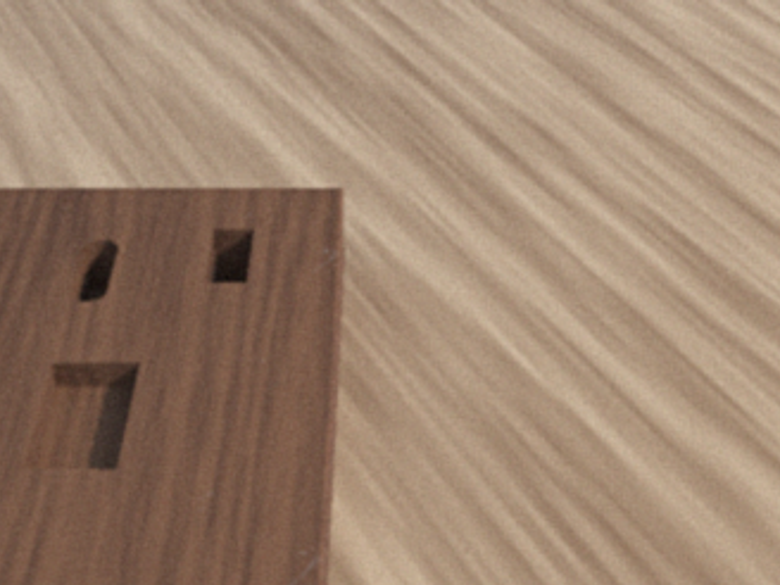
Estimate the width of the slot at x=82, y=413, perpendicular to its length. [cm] 1.6 cm
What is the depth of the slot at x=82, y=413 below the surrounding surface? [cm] 0.5 cm
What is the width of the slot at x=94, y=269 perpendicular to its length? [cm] 0.7 cm
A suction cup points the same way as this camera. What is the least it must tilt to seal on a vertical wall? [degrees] 32 deg
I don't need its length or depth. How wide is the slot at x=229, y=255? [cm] 0.8 cm
